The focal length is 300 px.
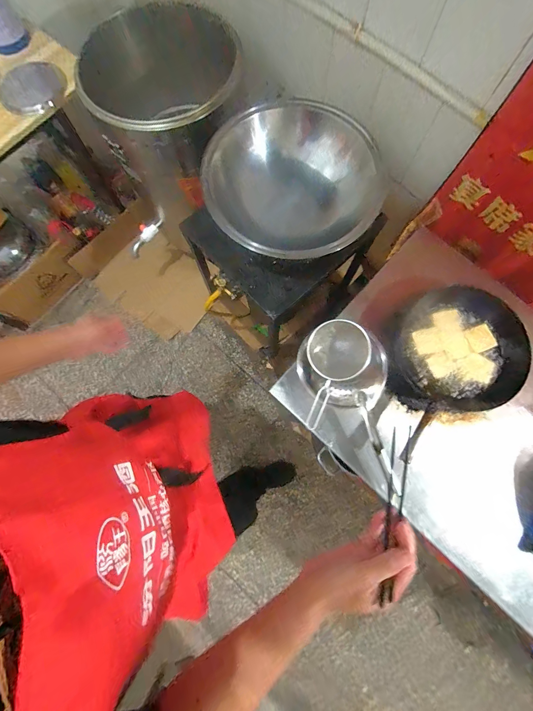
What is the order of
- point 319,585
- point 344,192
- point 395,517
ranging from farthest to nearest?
point 344,192 > point 395,517 > point 319,585

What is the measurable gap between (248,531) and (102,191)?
5.905ft

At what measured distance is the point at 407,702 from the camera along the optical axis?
132.9cm

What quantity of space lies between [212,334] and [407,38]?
4.278ft

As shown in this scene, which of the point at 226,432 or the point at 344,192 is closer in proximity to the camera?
the point at 344,192

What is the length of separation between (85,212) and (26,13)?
2.174 ft

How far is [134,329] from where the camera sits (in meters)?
1.633

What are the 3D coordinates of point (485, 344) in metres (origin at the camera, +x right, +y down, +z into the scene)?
(0.586, -0.030, 0.794)

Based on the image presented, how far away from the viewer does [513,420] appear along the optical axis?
33.00 inches

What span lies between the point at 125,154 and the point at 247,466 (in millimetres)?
1407

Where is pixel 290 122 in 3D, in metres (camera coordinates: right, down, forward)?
(0.070, -0.668, 0.853)

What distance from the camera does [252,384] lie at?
157.9 cm

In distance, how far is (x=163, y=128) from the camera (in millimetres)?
982

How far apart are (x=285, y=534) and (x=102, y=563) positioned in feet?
4.446

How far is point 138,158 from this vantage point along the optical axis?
1101mm

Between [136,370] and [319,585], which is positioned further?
[136,370]

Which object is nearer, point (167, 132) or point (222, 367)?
point (167, 132)

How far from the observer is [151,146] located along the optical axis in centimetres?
104.7

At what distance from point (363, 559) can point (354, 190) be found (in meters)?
0.871

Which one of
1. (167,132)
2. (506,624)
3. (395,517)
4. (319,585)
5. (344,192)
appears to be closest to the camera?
(319,585)

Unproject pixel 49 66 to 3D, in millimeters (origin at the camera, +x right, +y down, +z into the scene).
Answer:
(-803, -1073, 1101)

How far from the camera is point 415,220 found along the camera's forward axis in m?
1.087

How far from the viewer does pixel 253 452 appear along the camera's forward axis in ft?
4.915
